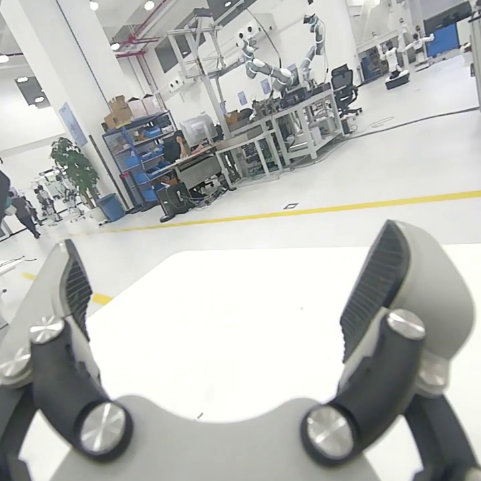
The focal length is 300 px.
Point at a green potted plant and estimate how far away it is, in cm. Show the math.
Pixel: (74, 163)
Opposite edges: (54, 141), (98, 194)
Apparent size = sqrt((98 - 54)^2 + (194 - 141)^2) = 69 px
Physical size ≈ 128.5 cm
Depth = focal length * physical size / apparent size = 300 * 128.5 / 69 = 558.7 cm
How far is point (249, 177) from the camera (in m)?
4.69
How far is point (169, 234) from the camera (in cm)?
359.4
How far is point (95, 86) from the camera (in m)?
5.50
